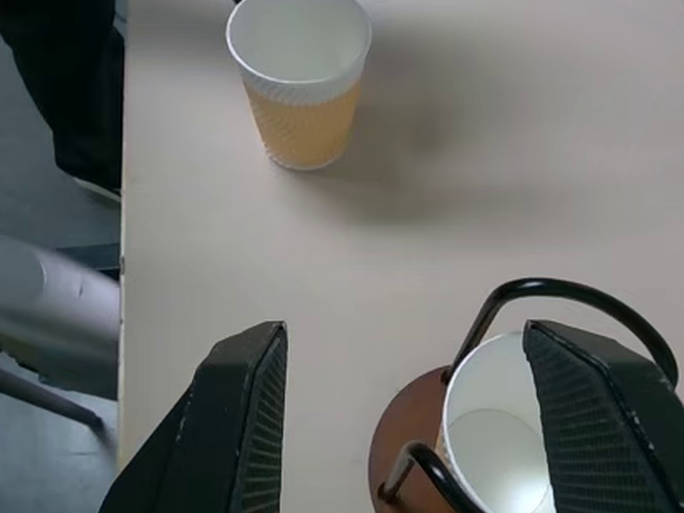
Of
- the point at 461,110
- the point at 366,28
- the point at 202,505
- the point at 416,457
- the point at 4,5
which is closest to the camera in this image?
the point at 202,505

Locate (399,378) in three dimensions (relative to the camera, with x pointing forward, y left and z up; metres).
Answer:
(0.331, -0.029, -0.062)

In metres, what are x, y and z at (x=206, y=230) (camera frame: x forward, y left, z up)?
(0.370, 0.076, 0.014)

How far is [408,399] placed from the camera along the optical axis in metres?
0.323

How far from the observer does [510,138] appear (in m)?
0.399

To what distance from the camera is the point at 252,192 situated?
0.381 metres

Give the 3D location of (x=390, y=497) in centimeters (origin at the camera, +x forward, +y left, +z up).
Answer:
(29.7, -2.2, -11.0)

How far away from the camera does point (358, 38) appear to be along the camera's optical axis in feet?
1.089

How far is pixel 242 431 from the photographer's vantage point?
0.071 m

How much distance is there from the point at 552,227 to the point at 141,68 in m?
0.272

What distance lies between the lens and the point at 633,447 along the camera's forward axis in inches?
2.74

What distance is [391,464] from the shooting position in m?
0.308

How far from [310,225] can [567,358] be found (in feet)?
0.945

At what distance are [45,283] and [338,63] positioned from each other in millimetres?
291

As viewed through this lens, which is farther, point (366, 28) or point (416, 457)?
point (366, 28)

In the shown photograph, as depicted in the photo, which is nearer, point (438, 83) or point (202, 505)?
point (202, 505)

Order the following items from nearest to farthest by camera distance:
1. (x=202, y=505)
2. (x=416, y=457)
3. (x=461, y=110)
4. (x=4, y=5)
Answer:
(x=202, y=505) < (x=416, y=457) < (x=461, y=110) < (x=4, y=5)

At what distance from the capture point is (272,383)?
8.8 centimetres

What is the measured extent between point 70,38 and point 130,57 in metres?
0.588

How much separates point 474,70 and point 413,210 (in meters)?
0.114

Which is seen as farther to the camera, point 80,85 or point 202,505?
point 80,85

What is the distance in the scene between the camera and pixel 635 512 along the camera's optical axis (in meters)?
0.069
